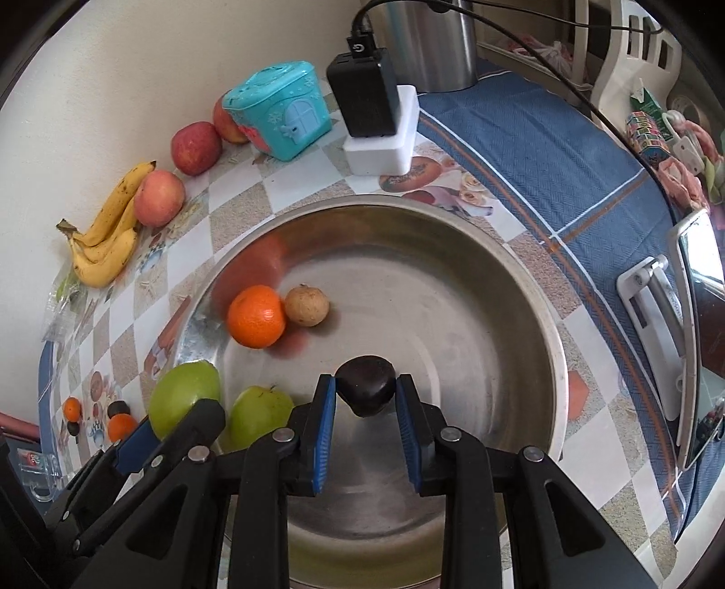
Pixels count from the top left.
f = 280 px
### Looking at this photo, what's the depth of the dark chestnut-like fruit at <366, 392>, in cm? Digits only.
11.6

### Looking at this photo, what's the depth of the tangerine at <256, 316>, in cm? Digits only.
15.4

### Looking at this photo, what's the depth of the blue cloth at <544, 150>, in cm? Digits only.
17.8

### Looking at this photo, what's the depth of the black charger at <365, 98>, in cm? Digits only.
14.7

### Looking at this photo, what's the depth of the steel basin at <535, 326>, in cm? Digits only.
11.2

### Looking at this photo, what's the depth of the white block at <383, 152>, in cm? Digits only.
18.4

